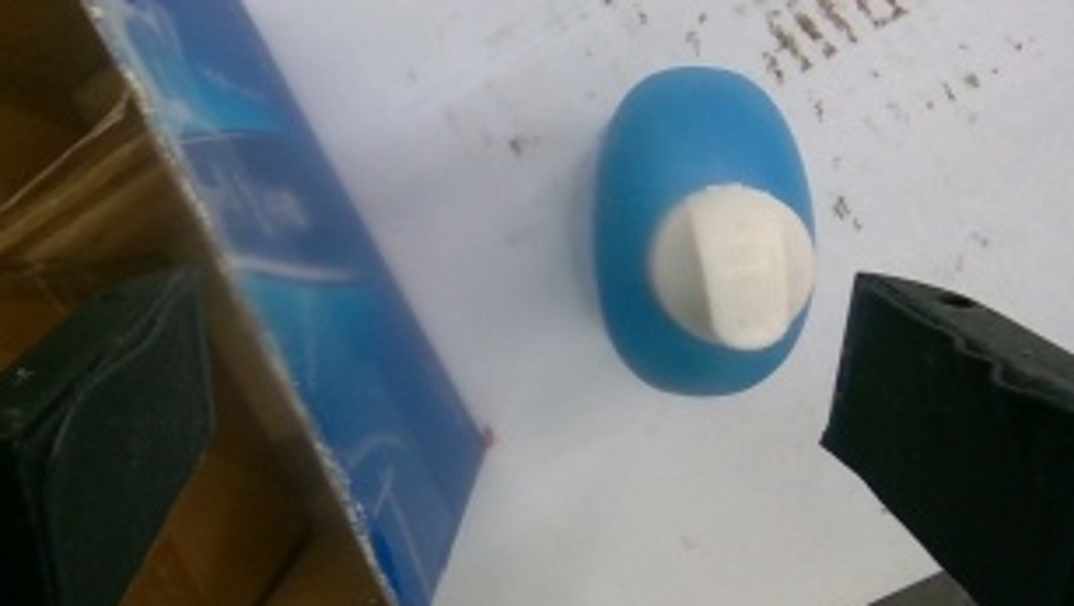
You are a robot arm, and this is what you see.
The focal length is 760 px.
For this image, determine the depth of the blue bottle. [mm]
152 mm.
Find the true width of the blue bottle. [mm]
49 mm.
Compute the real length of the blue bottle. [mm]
82 mm.
